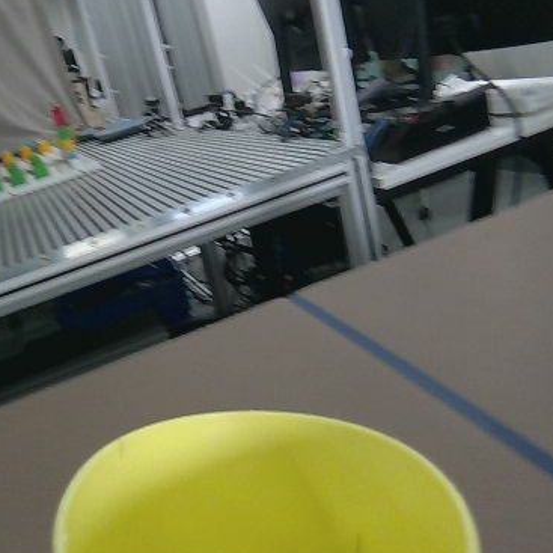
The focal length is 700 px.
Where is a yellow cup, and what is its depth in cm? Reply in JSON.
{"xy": [265, 528], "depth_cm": 16.0}
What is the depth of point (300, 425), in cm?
15.8
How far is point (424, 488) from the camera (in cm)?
13.9
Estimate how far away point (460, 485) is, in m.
0.332
